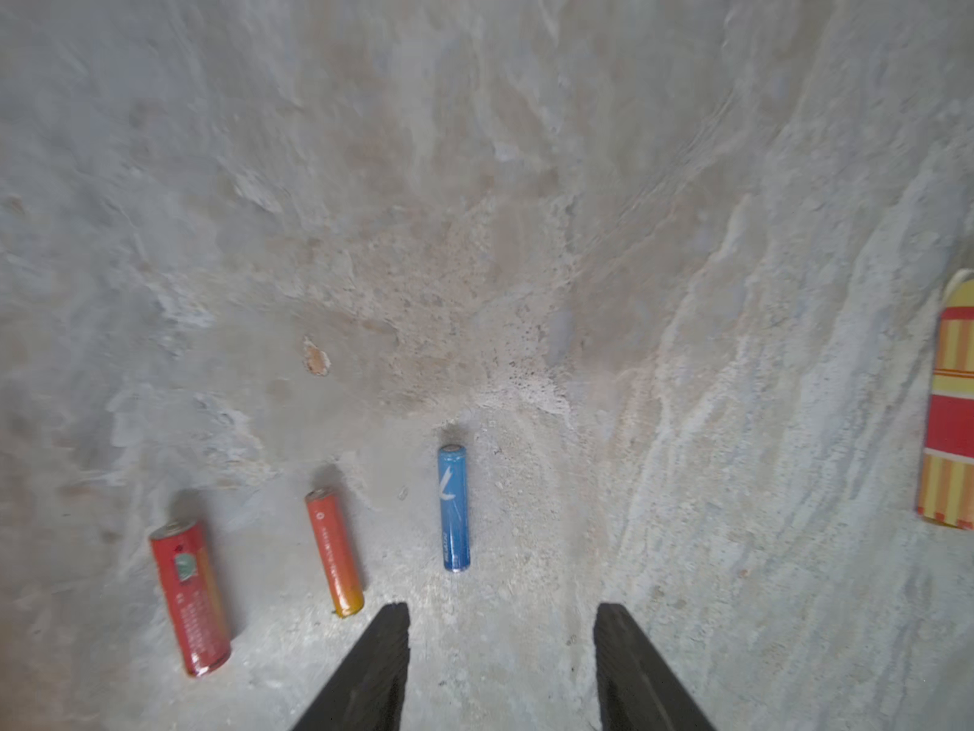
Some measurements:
(1) How far left or right of the fingertips is the blue battery at (451,455)?
Solution: Roughly 0.7 in to the left.
(2) How far left or right of the fingertips is the red battery at (179,541)?
Solution: Roughly 4.1 in to the left.
(3) How much reach is still needed along the approach axis to get level with the red battery at (179,541)?
Solution: Close to 1.4 in.
